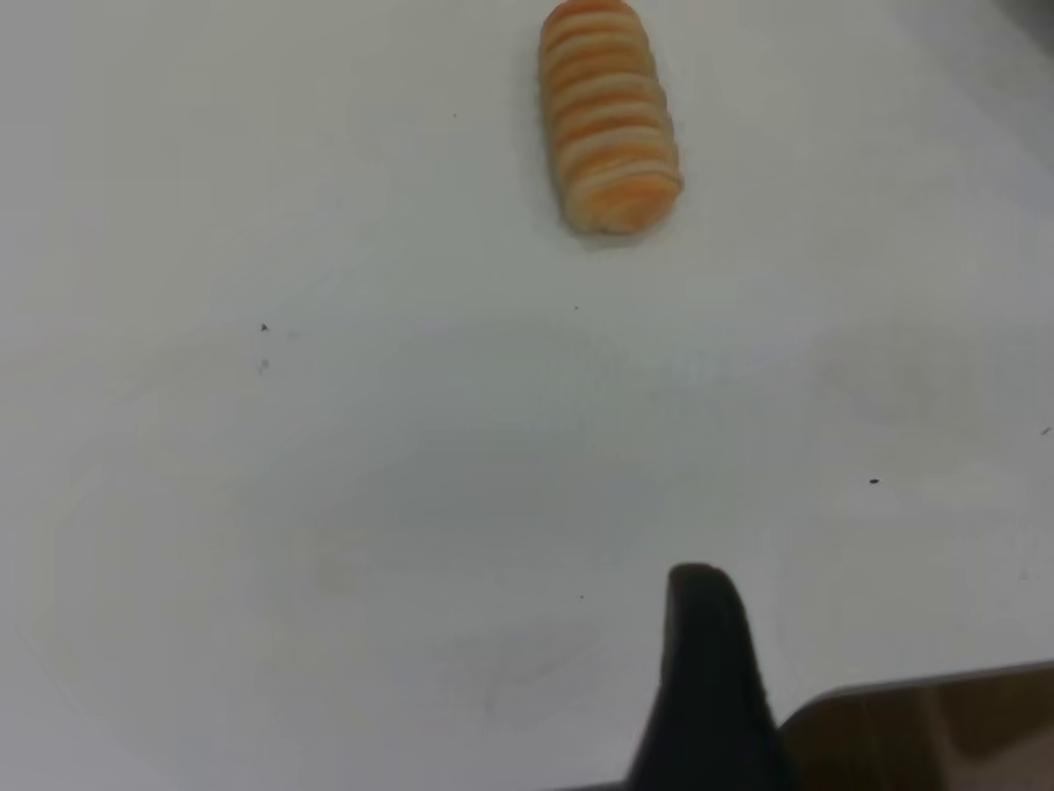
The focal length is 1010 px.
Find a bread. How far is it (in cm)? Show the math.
Position in the image: (613, 149)
Endpoints: (547, 128), (664, 102)
Size in pixels = sqrt((664 - 547)**2 + (128 - 102)**2) = 120 px
Real size ~ 6.2 cm
Depth = focal length * real size / size in pixels = 1010 * 6.2 / 120 = 52.2 cm
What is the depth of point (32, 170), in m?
0.539
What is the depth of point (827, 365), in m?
0.492
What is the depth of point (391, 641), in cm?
42.9
